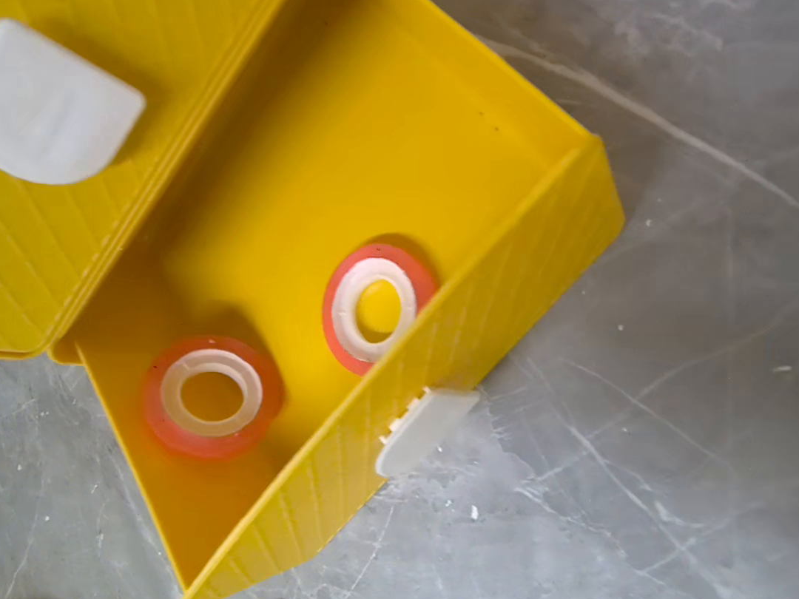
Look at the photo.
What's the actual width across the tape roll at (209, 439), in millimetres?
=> About 55 mm.
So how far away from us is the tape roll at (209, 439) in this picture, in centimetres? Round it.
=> About 21 cm.
